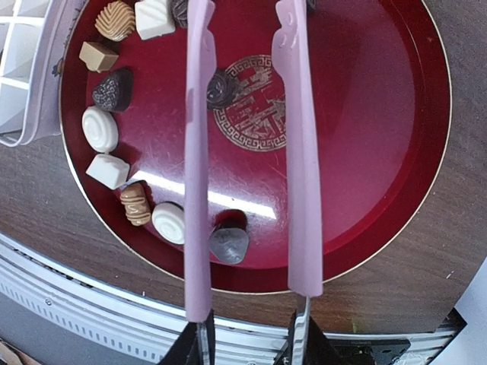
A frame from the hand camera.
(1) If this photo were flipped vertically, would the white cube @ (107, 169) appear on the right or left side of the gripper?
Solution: left
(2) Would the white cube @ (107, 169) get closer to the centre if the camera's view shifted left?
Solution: yes
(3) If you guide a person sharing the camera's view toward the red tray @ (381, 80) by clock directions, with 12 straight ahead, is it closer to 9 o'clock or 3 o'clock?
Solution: 3 o'clock
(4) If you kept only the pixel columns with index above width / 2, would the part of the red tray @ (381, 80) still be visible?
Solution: yes
